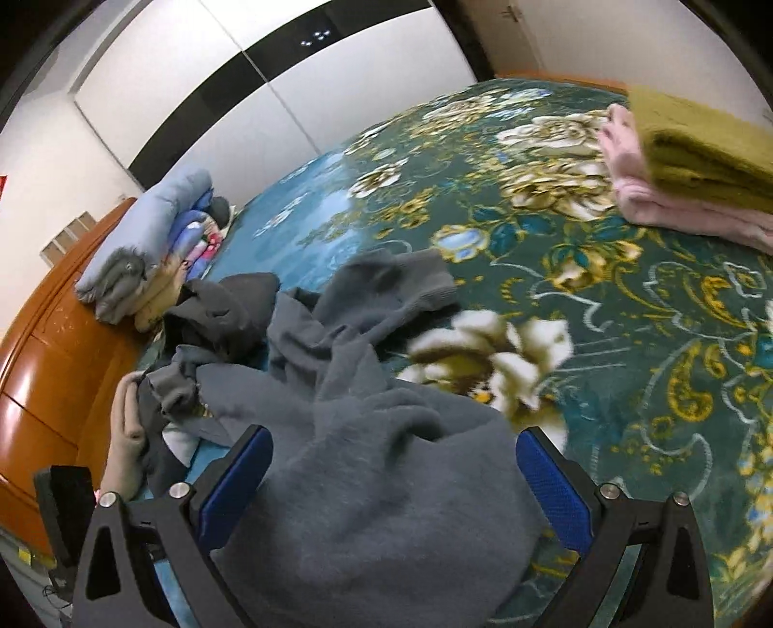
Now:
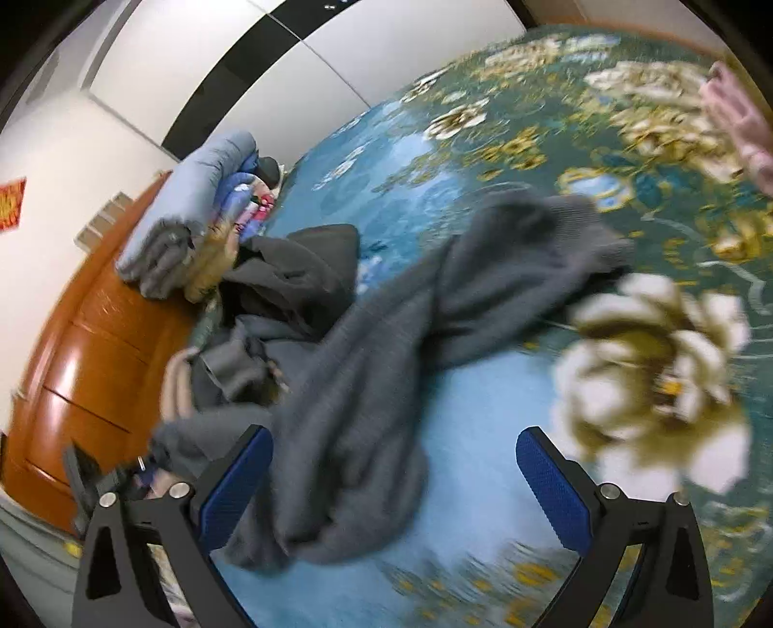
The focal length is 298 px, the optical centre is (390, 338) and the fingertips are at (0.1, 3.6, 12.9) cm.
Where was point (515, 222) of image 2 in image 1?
[369, 276]
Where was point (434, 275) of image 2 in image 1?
[306, 316]
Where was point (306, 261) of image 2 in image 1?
[230, 303]
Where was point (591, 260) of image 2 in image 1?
[418, 301]
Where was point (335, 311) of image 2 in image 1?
[247, 343]
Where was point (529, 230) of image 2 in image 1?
[380, 281]
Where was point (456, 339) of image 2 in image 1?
[319, 365]
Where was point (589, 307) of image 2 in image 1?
[421, 339]
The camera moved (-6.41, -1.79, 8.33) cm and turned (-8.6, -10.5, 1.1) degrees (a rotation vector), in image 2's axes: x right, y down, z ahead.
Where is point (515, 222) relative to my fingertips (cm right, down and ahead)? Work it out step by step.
Match in image 1: (369, 276)
Lens distortion: too large to triangulate
Depth: about 19.7 cm
Right of the camera: about 9.3 cm
Down from the camera: about -8.7 cm
From the fingertips = (right, down, depth) - fingertips = (9.3, -8.7, 19.7) - (0.1, 3.6, 12.9) = (9.2, -12.3, 6.8) cm
Between the fingers? no
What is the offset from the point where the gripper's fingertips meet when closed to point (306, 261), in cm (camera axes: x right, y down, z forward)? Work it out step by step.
Match in image 1: (230, 303)
Lens distortion: too large to triangulate
Depth: about 31.2 cm
Right of the camera: about -9.3 cm
Down from the camera: about -8.6 cm
From the fingertips = (right, down, depth) - fingertips = (-9.3, -8.6, 31.2) - (0.1, 3.6, 12.9) = (-9.4, -12.2, 18.3) cm
Between the fingers? no
